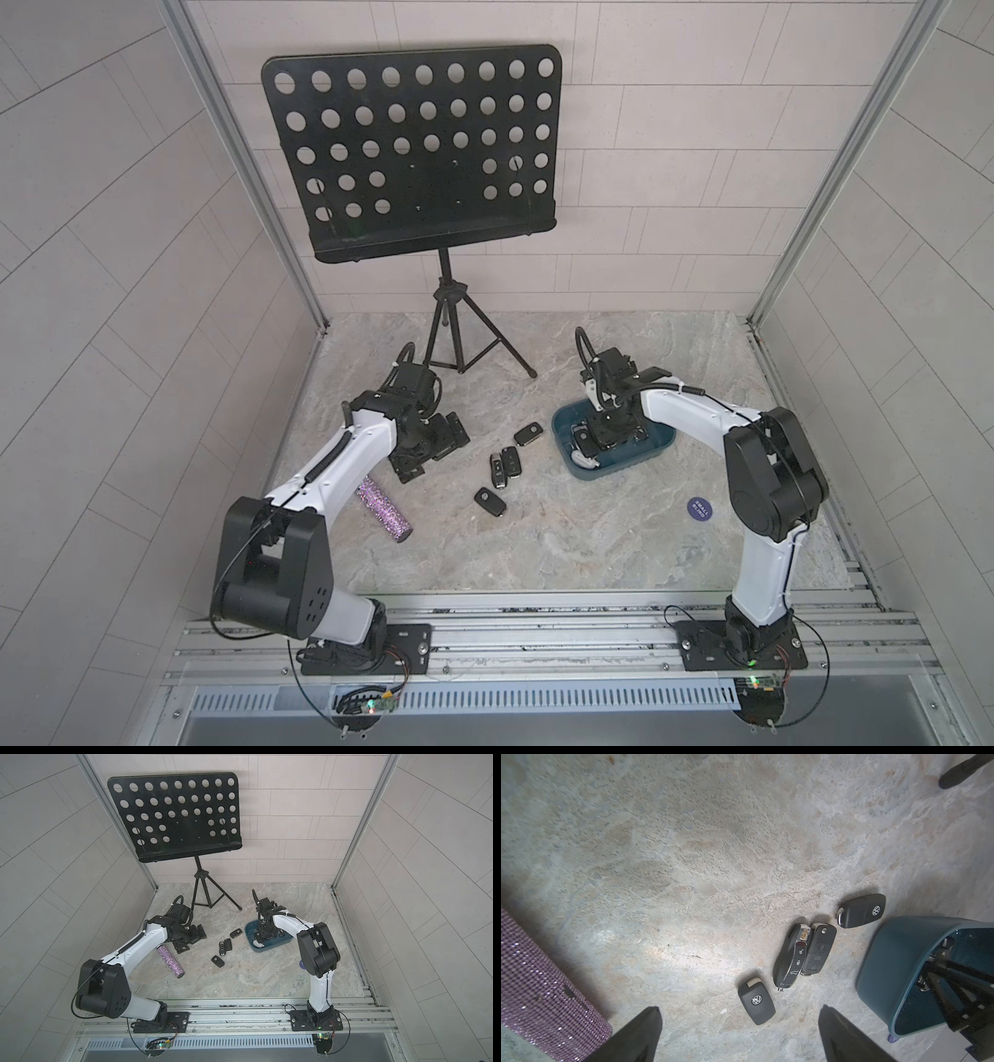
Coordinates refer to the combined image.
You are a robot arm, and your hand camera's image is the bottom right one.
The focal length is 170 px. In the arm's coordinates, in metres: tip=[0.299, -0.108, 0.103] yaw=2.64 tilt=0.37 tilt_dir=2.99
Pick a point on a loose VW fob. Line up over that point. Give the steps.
Loose VW fob: at (757, 1002)
Going straight down, the gripper lands at: (710, 938)
Offset right in the picture ≈ 0.047 m
Offset up in the picture ≈ -0.079 m
Picture right, in the arm's axes = (cos(yaw), sin(yaw)) = (cos(2.64), sin(2.64)) = (-0.877, 0.481)
Picture up, in the arm's axes = (-sin(yaw), cos(yaw)) = (-0.481, -0.877)
Move = offset right * picture right + offset up * picture up = 0.047 * (-0.877, 0.481) + (-0.079) * (-0.481, -0.877) = (-0.003, 0.092) m
New position = tip + move = (0.299, -0.108) + (-0.003, 0.092) = (0.296, -0.016) m
Length of the move = sqrt((-0.003)^2 + 0.092^2) = 0.092 m
Lined up already (within 0.02 m)? 0.092 >= 0.02, so no
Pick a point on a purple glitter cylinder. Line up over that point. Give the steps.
Purple glitter cylinder: at (541, 994)
Going straight down, the gripper lands at: (710, 938)
Offset right in the picture ≈ -0.120 m
Offset up in the picture ≈ -0.005 m
Picture right, in the arm's axes = (cos(yaw), sin(yaw)) = (cos(2.64), sin(2.64)) = (-0.877, 0.481)
Picture up, in the arm's axes = (-sin(yaw), cos(yaw)) = (-0.481, -0.877)
Move = offset right * picture right + offset up * picture up = -0.120 * (-0.877, 0.481) + (-0.005) * (-0.481, -0.877) = (0.108, -0.053) m
New position = tip + move = (0.299, -0.108) + (0.108, -0.053) = (0.407, -0.161) m
Length of the move = sqrt(0.108^2 + (-0.053)^2) = 0.120 m
Lined up already (within 0.02 m)? 0.120 >= 0.02, so no
